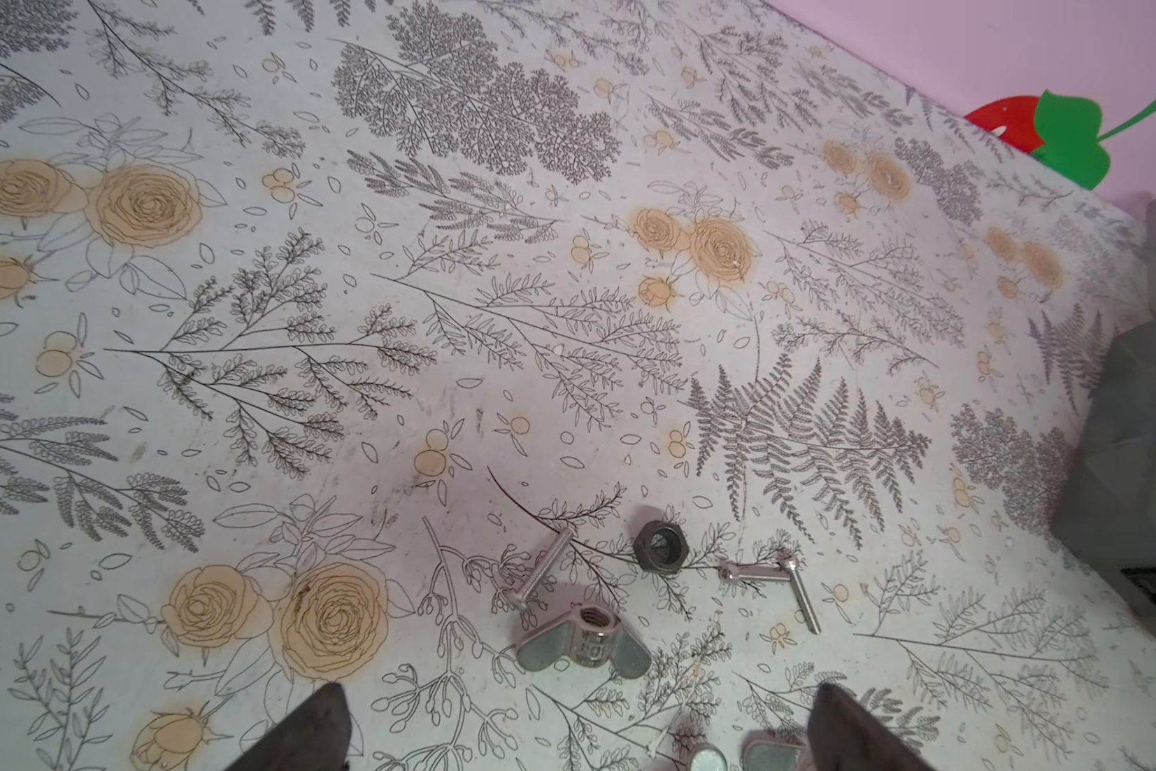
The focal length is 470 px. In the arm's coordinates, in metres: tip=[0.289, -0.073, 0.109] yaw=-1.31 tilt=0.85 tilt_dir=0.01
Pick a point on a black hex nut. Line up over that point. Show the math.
Black hex nut: at (659, 543)
Where the gripper would land: (518, 661)
Error right in the image ≈ 0.064 m
Error up in the image ≈ 0.044 m
Image right, in the arm's axes = (cos(yaw), sin(yaw)) = (cos(-1.31), sin(-1.31)) = (0.258, -0.966)
Image up, in the arm's axes = (-sin(yaw), cos(yaw)) = (0.966, 0.258)
Move = error right * image right + error up * image up = 0.064 * (0.258, -0.966) + 0.044 * (0.966, 0.258) = (0.059, -0.050) m
Target = tip + move = (0.289, -0.073) + (0.059, -0.050) = (0.348, -0.123) m
Length of the move = sqrt(0.059^2 + (-0.050)^2) = 0.077 m
Lined up to begin with (within 0.02 m)? 0.077 >= 0.02, so no
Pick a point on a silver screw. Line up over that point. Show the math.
Silver screw: at (515, 596)
Where the gripper would land: (518, 661)
Error right in the image ≈ -0.002 m
Error up in the image ≈ 0.022 m
Image right, in the arm's axes = (cos(yaw), sin(yaw)) = (cos(-1.31), sin(-1.31)) = (0.258, -0.966)
Image up, in the arm's axes = (-sin(yaw), cos(yaw)) = (0.966, 0.258)
Move = error right * image right + error up * image up = -0.002 * (0.258, -0.966) + 0.022 * (0.966, 0.258) = (0.021, 0.008) m
Target = tip + move = (0.289, -0.073) + (0.021, 0.008) = (0.310, -0.065) m
Length of the move = sqrt(0.021^2 + 0.008^2) = 0.022 m
Lined up to begin with (within 0.02 m)? 0.022 >= 0.02, so no
